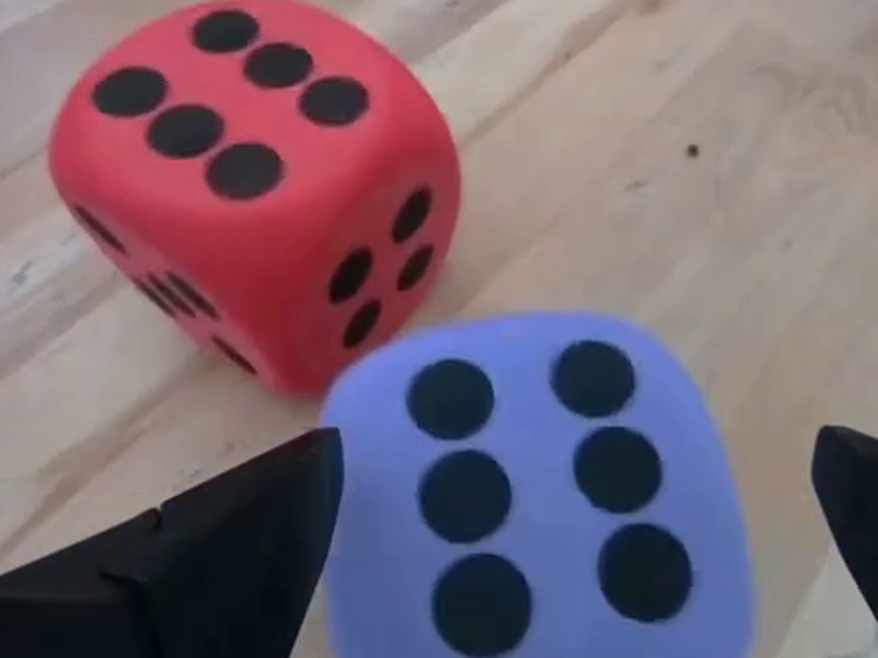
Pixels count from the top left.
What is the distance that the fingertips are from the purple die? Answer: 2.0 centimeters
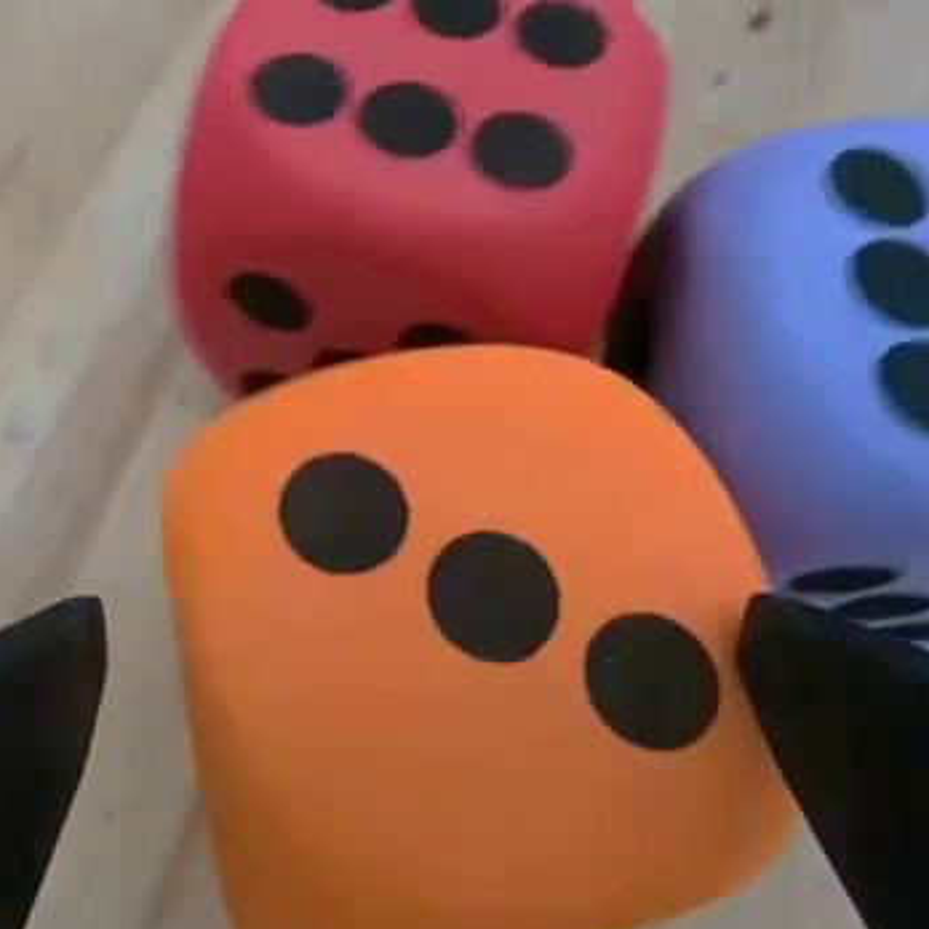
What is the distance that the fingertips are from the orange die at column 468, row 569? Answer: 1.0 centimeters
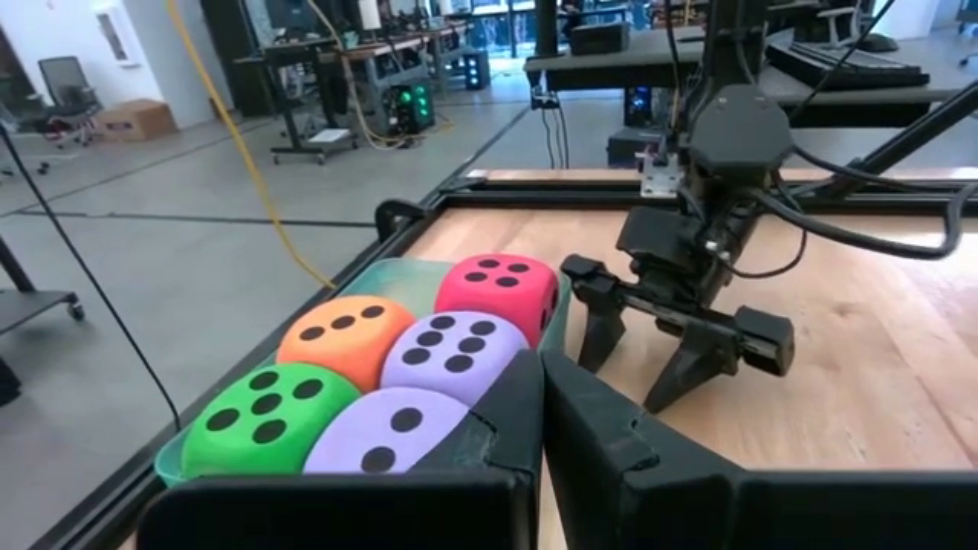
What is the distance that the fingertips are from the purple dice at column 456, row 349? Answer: 19.9 centimeters
